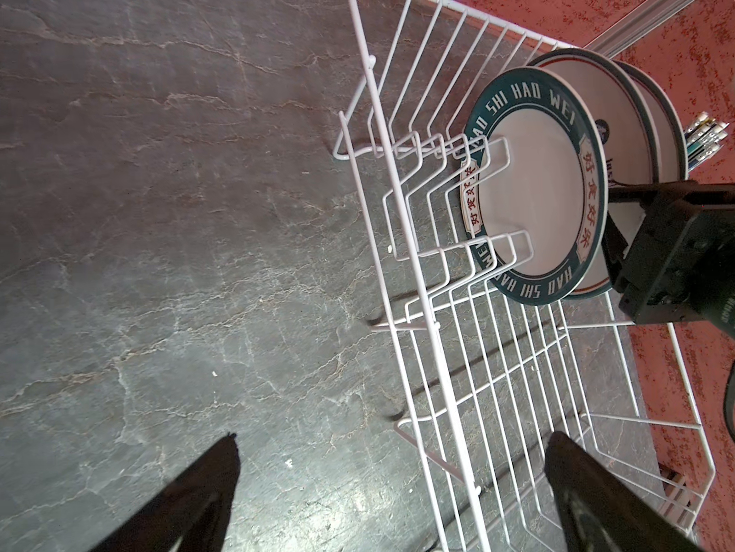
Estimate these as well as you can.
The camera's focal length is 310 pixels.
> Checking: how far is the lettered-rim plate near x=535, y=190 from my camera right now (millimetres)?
244
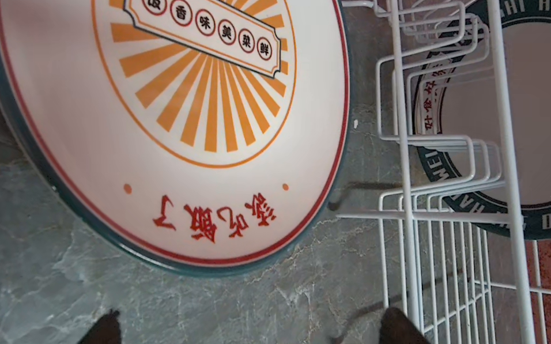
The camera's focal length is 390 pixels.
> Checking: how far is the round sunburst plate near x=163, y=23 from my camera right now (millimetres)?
164
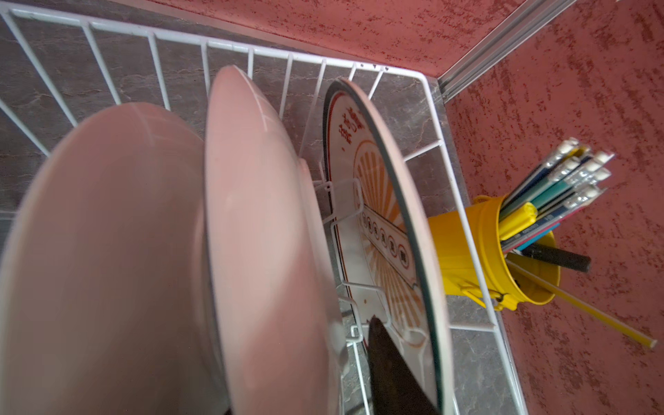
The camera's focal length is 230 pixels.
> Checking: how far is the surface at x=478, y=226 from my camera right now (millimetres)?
217
